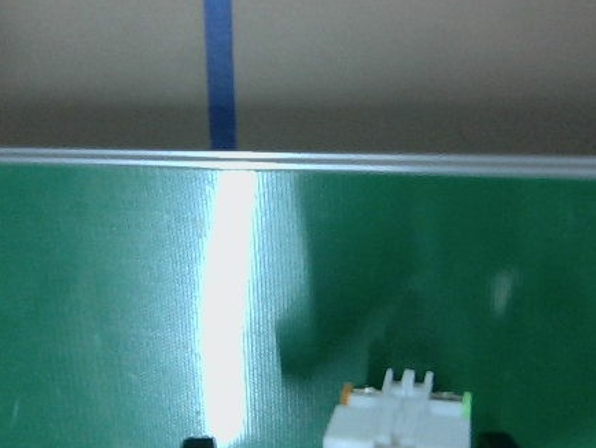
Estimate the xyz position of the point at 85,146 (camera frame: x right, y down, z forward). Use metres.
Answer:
(-0.082, -0.030, 0.246)

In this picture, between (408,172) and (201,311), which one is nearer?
(408,172)

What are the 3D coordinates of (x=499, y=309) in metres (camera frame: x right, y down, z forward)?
(0.050, 0.021, 0.156)

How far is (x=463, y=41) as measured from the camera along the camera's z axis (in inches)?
7.95

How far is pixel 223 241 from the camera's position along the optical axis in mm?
172

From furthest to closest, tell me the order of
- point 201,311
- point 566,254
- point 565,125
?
point 565,125
point 201,311
point 566,254

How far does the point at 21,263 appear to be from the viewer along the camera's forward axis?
0.190 metres

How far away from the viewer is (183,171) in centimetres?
16.9

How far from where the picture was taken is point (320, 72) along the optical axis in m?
0.216

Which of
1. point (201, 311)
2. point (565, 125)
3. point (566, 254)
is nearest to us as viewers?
point (566, 254)

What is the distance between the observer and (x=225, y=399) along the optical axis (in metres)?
0.185

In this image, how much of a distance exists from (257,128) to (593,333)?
12.8 centimetres

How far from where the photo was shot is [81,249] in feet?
0.604

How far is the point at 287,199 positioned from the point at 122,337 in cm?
6.8

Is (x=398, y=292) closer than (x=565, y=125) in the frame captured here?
Yes

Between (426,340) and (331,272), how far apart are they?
30 millimetres

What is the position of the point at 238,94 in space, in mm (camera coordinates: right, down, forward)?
(-21, -46, 225)

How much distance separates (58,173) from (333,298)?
84 millimetres

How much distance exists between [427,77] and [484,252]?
0.077 meters

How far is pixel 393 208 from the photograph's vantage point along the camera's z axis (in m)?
0.156

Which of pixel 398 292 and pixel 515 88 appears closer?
pixel 398 292

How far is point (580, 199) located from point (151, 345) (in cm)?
12.3

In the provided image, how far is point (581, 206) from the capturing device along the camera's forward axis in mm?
145
